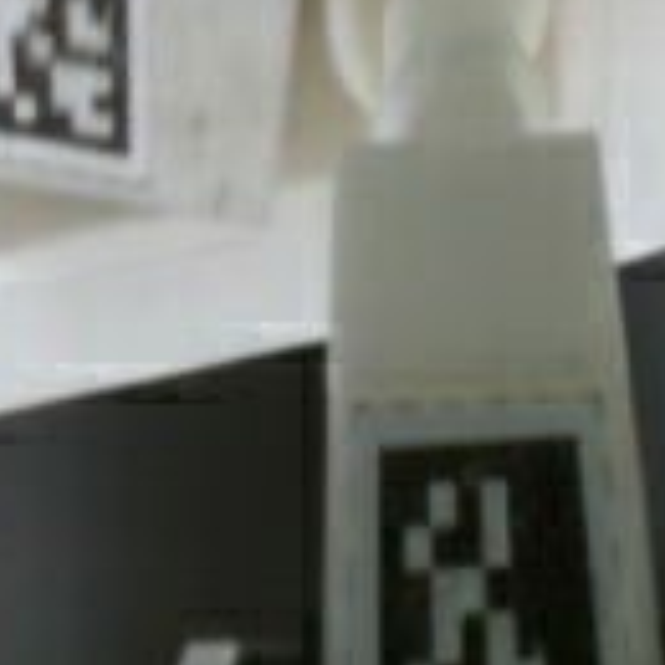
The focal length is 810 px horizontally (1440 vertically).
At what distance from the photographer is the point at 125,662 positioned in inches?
11.40

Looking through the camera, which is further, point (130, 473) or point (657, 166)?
point (130, 473)

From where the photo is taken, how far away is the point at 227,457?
230 mm

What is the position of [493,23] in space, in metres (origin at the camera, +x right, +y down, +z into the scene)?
(0.019, -0.021, 0.093)

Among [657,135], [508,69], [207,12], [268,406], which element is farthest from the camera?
[268,406]

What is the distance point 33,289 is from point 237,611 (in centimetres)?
14.5

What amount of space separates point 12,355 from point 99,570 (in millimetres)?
113

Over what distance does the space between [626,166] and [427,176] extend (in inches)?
2.67

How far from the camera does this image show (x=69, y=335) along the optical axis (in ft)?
0.49

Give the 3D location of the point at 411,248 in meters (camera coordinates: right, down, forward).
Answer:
(0.008, -0.005, 0.078)

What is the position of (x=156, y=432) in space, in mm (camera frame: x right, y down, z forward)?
(-46, 15, 223)

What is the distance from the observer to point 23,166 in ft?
0.41

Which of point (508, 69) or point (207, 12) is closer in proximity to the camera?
point (508, 69)

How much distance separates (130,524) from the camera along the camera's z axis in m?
0.25

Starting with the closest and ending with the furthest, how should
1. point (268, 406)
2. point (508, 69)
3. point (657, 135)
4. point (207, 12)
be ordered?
point (508, 69)
point (207, 12)
point (657, 135)
point (268, 406)

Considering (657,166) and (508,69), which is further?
(657,166)

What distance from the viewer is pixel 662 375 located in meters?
0.22

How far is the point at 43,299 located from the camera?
14.6 cm

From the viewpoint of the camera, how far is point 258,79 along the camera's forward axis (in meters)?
0.11

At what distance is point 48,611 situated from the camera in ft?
0.88

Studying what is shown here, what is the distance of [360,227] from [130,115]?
0.05 m
